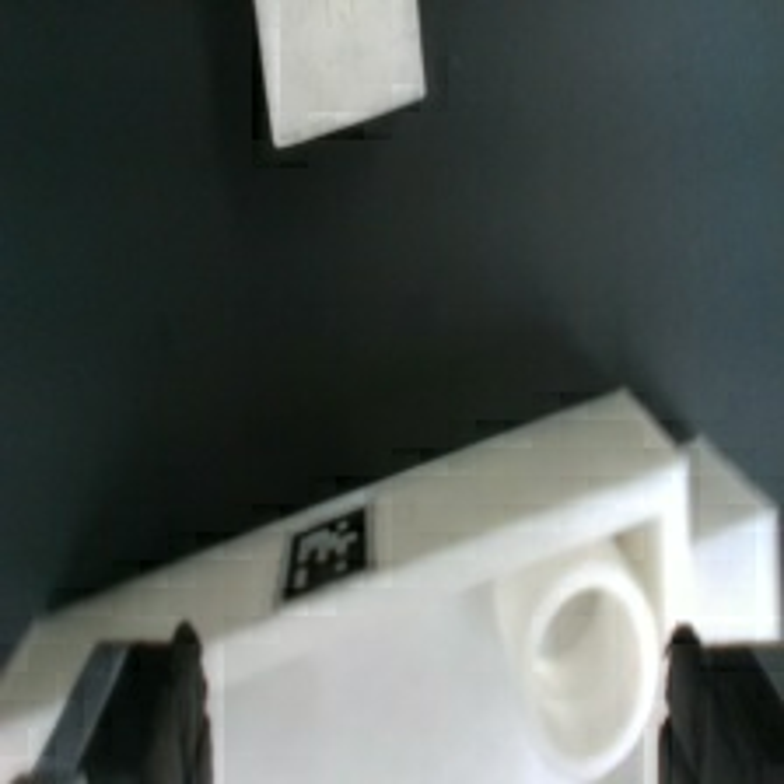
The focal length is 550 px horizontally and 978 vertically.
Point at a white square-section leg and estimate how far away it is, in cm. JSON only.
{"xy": [330, 68], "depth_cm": 10.7}
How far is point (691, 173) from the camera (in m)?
0.144
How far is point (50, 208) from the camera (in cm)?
13.7
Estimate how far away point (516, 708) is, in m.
0.164
